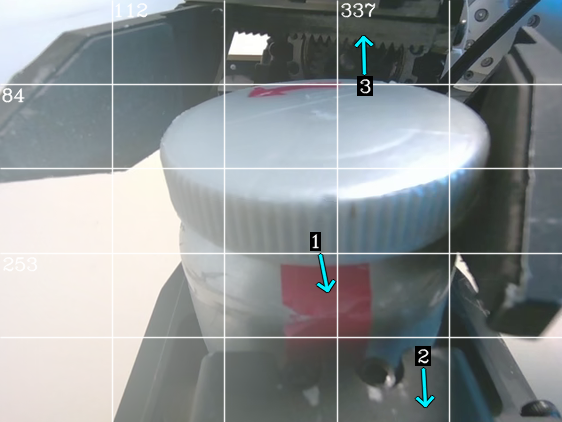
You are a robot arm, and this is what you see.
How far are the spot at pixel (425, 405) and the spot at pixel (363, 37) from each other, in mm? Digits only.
117
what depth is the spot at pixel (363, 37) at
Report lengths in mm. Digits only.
125
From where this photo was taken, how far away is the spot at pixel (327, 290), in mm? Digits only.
63
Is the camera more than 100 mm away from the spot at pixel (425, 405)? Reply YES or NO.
NO
